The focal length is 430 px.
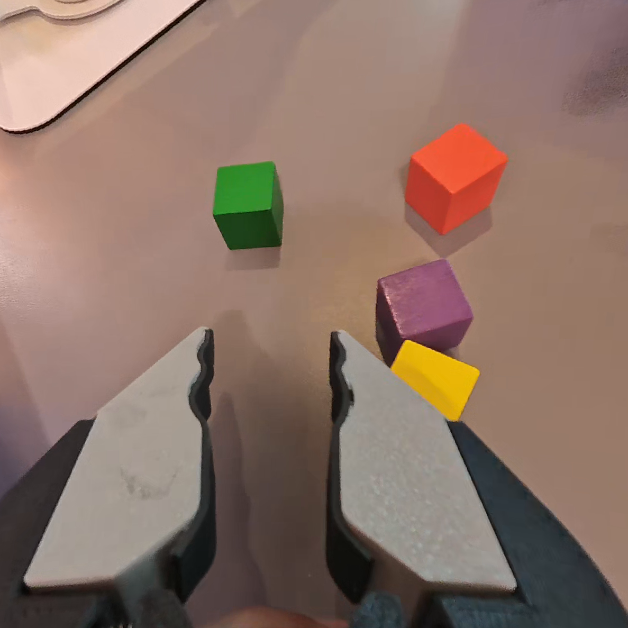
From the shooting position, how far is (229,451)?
0.525 ft

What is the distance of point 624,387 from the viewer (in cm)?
15.8

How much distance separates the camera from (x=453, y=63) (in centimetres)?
23.6

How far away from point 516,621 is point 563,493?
105 mm

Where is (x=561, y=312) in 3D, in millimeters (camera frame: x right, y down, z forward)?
(92, 2, 172)

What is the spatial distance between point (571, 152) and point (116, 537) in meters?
0.224

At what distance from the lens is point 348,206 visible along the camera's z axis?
20.6 centimetres

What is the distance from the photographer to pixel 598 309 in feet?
0.563

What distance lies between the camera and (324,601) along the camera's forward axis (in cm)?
13.4

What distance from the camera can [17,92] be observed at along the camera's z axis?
0.882ft

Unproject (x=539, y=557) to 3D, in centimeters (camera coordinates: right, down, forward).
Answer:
(3.5, 3.8, 6.5)

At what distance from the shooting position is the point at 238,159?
227 mm

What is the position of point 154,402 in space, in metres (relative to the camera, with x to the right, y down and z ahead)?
(-0.037, 0.021, 0.092)

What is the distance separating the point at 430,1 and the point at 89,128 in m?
0.199

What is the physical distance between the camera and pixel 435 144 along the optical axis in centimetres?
18.2
